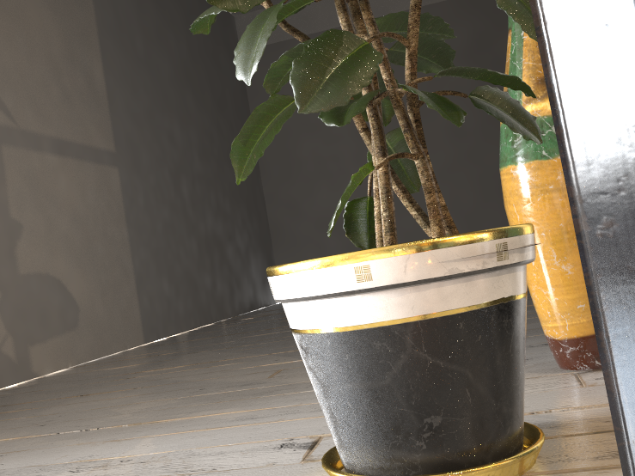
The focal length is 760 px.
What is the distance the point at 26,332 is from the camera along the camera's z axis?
336cm

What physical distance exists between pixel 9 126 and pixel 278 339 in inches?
63.5

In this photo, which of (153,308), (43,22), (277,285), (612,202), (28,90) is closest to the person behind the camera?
(612,202)

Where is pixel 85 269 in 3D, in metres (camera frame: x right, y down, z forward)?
(-1.23, 0.17, 3.97)

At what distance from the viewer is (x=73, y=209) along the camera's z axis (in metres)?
3.95

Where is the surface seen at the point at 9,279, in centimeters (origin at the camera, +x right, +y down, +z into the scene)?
(-137, 19, 330)

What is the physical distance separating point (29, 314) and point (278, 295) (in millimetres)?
2750

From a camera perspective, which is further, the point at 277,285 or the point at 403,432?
the point at 277,285

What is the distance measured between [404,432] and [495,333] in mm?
158

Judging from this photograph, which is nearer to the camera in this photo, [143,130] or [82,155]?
[82,155]

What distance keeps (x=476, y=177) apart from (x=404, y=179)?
622 centimetres

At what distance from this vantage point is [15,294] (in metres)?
3.33

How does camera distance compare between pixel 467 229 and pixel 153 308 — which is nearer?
pixel 153 308

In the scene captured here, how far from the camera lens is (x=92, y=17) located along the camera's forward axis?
4546 millimetres

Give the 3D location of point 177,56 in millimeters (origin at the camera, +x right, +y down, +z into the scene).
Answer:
(-1107, -1437, 5916)

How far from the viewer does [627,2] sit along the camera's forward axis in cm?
44

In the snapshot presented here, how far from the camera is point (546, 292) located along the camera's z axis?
1.52 m

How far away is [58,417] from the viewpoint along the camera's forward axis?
2048mm

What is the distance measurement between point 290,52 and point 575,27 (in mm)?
622

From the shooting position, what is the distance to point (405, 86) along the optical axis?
96 centimetres

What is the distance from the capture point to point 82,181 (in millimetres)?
4084

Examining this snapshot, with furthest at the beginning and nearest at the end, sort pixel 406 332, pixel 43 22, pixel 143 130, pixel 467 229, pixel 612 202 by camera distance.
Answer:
pixel 467 229 → pixel 143 130 → pixel 43 22 → pixel 406 332 → pixel 612 202

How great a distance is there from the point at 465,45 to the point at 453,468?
22.6 ft
